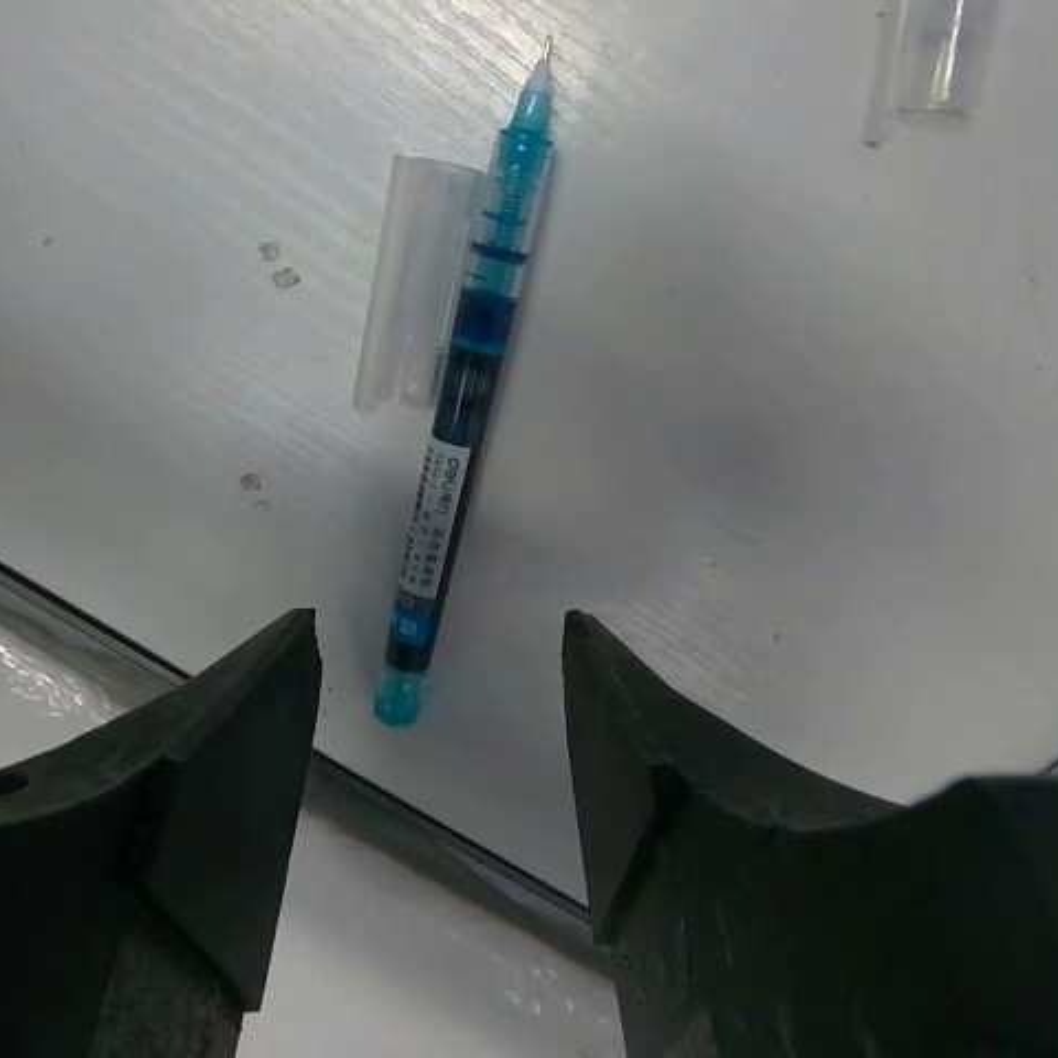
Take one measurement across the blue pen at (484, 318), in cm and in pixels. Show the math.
Actual span ≈ 12.1 cm
Opposite edges: (397, 723), (542, 56)
Apparent span = √((542 − 397)² + (723 − 56)²) = 683 px
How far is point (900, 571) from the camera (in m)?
0.16
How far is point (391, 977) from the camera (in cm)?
19.7
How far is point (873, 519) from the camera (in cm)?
15.4
